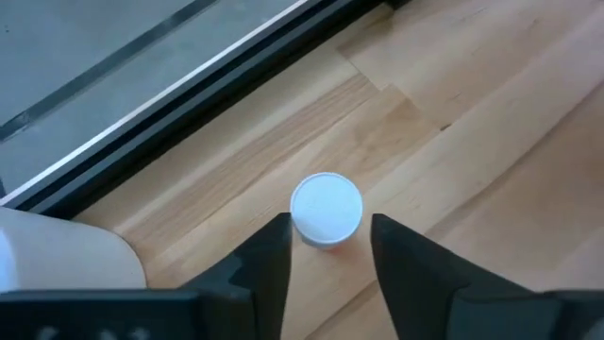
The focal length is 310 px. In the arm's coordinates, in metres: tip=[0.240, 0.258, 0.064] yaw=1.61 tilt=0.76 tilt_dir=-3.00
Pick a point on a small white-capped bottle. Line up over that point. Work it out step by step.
Small white-capped bottle: pixel (327, 208)
Spot straight below the gripper: (332, 226)
Gap right in the picture: about -0.001 m
Gap up in the picture: about 0.001 m
Picture right, in the arm's axes = (cos(yaw), sin(yaw)) = (cos(1.61), sin(1.61)) = (-0.039, 0.999)
Picture up, in the arm's axes = (-sin(yaw), cos(yaw)) = (-0.999, -0.039)
Move = gap right * picture right + gap up * picture up = -0.001 * (-0.039, 0.999) + 0.001 * (-0.999, -0.039) = (-0.001, -0.001) m
Target = tip + move = (0.240, 0.258) + (-0.001, -0.001) = (0.239, 0.257) m
Distance to move = sqrt((-0.001)^2 + (-0.001)^2) = 0.001 m
Lined up already (within 0.02 m)? 0.001 < 0.02, so yes
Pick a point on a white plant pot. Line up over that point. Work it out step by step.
White plant pot: pixel (57, 260)
Spot straight below the gripper: (332, 226)
Gap right in the picture: about -0.107 m
Gap up in the picture: about -0.011 m
Picture right, in the arm's axes = (cos(yaw), sin(yaw)) = (cos(1.61), sin(1.61)) = (-0.039, 0.999)
Picture up, in the arm's axes = (-sin(yaw), cos(yaw)) = (-0.999, -0.039)
Move = gap right * picture right + gap up * picture up = -0.107 * (-0.039, 0.999) + (-0.011) * (-0.999, -0.039) = (0.015, -0.106) m
Target = tip + move = (0.240, 0.258) + (0.015, -0.106) = (0.255, 0.152) m
Distance to move = sqrt(0.015^2 + (-0.106)^2) = 0.107 m
Lined up already (within 0.02 m)? 0.107 >= 0.02, so no
